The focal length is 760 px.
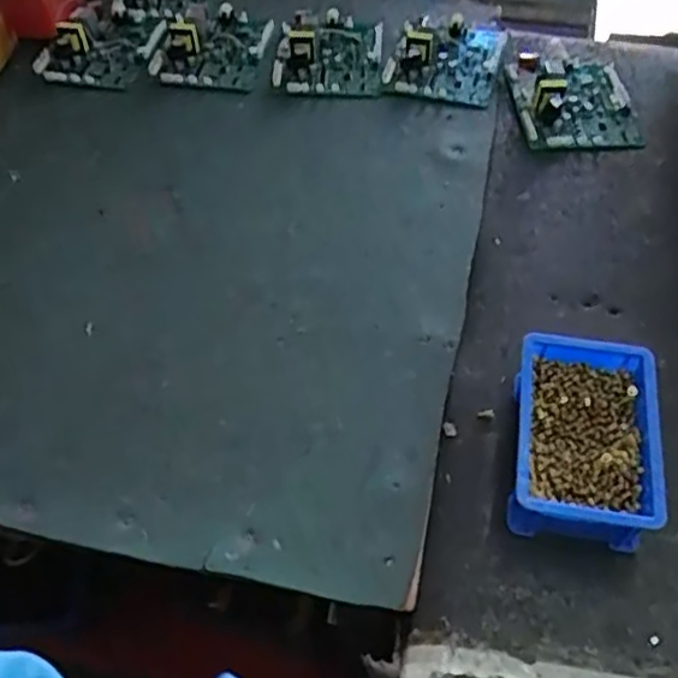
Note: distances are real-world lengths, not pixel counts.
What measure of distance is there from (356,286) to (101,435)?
262 millimetres

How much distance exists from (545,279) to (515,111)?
0.26 metres

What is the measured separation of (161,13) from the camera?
914mm

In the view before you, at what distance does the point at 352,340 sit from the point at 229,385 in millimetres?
114

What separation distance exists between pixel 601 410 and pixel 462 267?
200 millimetres

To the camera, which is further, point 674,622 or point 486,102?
point 486,102

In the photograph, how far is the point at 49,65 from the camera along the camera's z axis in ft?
2.91

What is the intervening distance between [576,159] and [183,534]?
56.3cm

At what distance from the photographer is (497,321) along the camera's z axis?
0.68 m

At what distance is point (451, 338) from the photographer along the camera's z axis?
0.66m

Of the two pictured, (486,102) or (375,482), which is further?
(486,102)

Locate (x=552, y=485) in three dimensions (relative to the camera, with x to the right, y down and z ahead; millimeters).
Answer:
(152, 104, 538)

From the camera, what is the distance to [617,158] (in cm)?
82.1

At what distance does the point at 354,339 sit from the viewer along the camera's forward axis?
668 millimetres

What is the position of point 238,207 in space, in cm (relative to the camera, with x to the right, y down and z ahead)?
(-9.9, -13.0, 74.8)

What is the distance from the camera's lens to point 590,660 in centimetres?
49.7

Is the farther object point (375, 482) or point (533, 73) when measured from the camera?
point (533, 73)

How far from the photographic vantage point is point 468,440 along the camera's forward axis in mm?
600

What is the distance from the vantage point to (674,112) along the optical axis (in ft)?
2.88

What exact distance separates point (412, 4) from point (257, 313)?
560 mm

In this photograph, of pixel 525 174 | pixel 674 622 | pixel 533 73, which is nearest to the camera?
pixel 674 622

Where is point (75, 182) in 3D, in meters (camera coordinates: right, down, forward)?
(-0.279, -0.166, 0.806)

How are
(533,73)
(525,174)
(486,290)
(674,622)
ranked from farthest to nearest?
(533,73)
(525,174)
(486,290)
(674,622)
